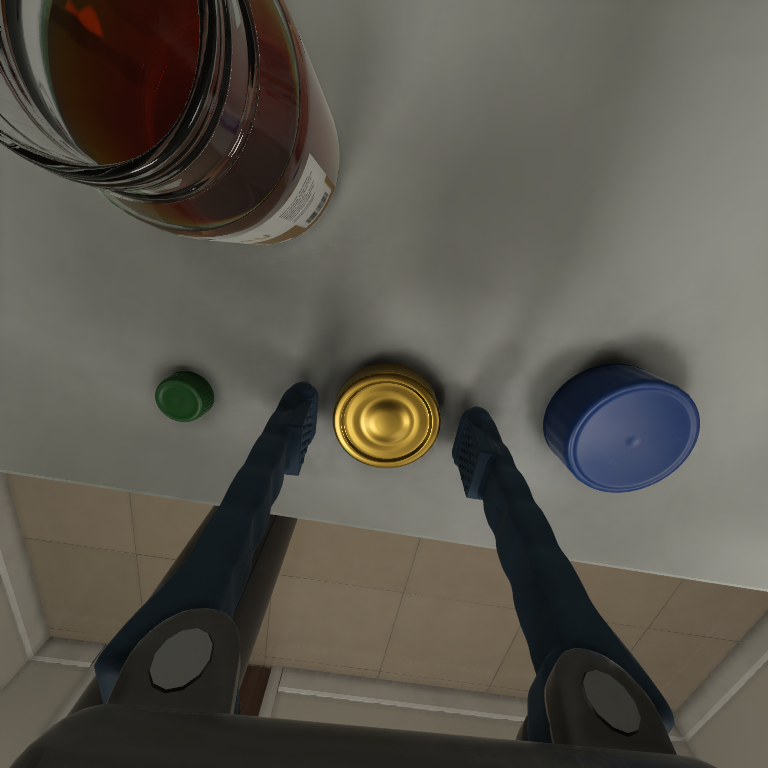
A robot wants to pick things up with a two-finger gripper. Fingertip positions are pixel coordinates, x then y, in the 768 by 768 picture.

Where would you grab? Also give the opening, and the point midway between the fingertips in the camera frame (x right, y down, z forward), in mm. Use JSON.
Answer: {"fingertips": [[155, 358], [220, 427]], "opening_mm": 49, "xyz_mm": [-107, 6, 181]}

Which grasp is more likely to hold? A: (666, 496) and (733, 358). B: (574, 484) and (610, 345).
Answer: B

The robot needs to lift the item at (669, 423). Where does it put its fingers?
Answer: [[549, 474], [672, 360]]

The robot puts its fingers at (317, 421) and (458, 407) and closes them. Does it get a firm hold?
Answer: Yes

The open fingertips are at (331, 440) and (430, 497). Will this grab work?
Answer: No

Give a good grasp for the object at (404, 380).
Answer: [[316, 412], [458, 413]]

